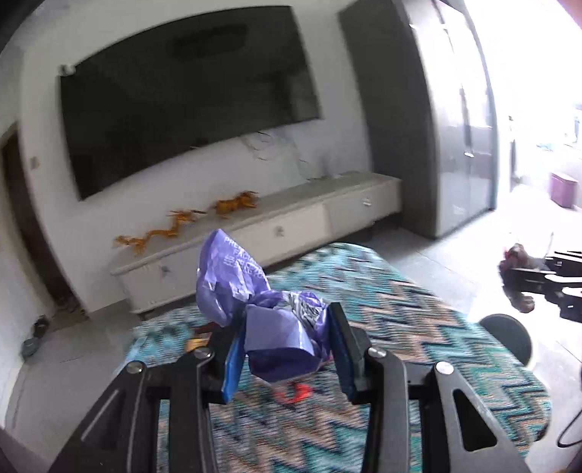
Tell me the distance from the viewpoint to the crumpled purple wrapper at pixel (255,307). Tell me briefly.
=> It's 10.3 cm away.
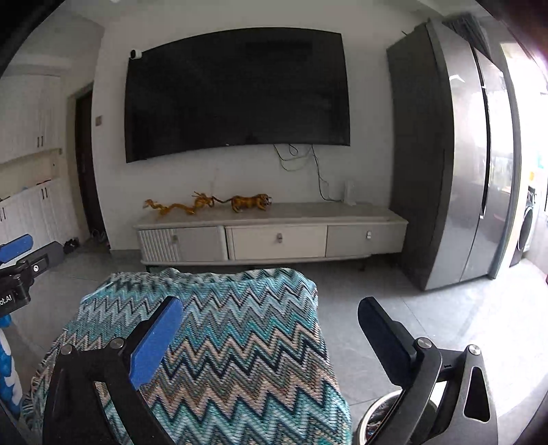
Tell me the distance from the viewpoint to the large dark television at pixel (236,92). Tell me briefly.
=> It's 107.5 cm away.
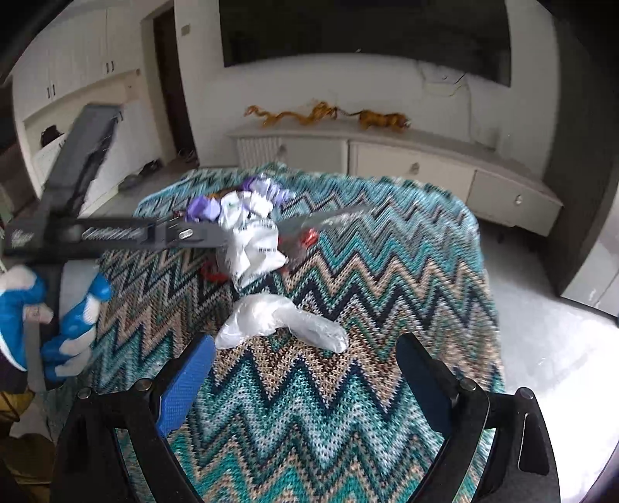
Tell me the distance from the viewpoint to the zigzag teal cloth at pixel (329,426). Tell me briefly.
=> It's 14.1 cm away.
